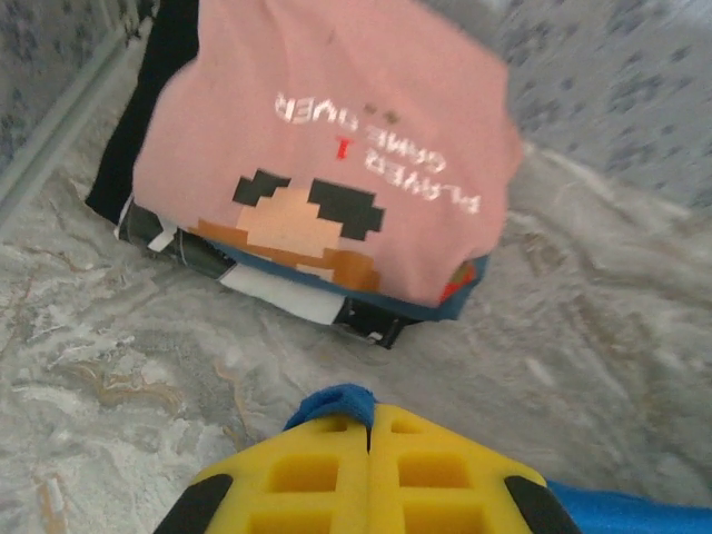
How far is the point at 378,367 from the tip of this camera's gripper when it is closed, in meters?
0.26

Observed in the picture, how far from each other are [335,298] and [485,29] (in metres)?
0.28

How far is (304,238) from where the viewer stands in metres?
0.23

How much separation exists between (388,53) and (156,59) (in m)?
0.17

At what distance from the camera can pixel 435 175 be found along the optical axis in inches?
10.43

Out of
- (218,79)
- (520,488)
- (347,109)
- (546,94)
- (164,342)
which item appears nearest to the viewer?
(520,488)

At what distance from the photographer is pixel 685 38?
35.1cm

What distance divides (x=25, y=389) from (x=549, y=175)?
0.50m

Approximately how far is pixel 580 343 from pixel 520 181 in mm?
173

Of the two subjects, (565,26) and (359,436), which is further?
(565,26)

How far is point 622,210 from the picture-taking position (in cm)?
48.5

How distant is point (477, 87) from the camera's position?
1.005 ft

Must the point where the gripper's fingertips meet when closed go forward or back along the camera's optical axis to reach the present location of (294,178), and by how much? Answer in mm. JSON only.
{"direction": "forward", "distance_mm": 142}

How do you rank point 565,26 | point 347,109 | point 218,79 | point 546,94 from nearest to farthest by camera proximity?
point 218,79 < point 347,109 < point 565,26 < point 546,94

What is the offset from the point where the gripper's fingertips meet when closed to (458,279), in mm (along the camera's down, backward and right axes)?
(-28, -163, 56)

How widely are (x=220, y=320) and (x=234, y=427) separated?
0.08 meters

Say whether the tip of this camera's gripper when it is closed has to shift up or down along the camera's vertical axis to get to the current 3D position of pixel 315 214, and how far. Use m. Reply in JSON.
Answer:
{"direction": "up", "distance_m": 0.063}

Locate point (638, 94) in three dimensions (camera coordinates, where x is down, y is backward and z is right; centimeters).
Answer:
(-16.2, -40.3, 25.8)

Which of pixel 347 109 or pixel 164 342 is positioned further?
pixel 164 342

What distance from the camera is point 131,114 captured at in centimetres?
30.1

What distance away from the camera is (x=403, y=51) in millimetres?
282

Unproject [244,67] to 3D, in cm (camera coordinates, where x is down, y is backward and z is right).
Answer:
(-10.7, -23.2, -6.3)

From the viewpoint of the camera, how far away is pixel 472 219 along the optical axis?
0.26 metres

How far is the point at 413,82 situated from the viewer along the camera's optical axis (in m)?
0.28

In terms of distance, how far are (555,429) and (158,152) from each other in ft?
1.20

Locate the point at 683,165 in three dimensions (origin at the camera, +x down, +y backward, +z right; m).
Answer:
(-0.110, -0.462, 0.345)

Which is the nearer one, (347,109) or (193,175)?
(193,175)
